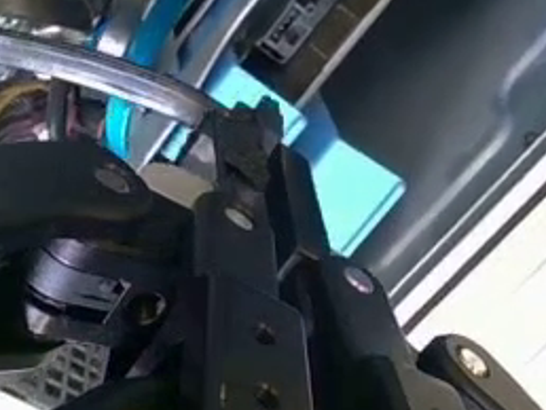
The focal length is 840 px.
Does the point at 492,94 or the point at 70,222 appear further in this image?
the point at 492,94

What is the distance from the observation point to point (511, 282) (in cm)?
41.0

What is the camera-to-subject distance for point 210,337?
0.284 feet

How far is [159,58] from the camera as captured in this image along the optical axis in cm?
22.5

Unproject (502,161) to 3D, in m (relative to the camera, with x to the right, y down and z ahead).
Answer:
(0.054, -0.010, 0.202)

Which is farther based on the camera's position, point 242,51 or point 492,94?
point 492,94

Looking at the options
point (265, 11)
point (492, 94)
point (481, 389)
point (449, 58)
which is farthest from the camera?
point (449, 58)

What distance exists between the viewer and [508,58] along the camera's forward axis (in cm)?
22.3

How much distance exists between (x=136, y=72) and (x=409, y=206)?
9.5 centimetres

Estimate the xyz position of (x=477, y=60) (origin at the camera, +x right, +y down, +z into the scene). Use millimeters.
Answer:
(56, -40, 233)

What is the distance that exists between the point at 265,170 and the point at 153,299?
3.6 cm

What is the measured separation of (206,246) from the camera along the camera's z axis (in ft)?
0.35

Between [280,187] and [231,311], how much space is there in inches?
2.10

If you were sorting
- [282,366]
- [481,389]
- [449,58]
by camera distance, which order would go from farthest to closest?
[449,58] > [481,389] > [282,366]

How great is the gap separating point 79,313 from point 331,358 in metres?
0.03

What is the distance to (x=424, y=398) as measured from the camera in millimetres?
94

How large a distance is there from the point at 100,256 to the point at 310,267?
3.6 cm

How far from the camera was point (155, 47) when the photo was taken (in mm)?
224

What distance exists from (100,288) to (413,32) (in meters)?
0.19

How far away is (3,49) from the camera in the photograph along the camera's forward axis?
0.15 metres

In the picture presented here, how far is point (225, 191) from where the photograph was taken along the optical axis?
0.404ft

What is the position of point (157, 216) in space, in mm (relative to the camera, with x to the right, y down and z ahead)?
(-16, 2, 113)

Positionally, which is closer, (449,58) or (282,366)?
(282,366)
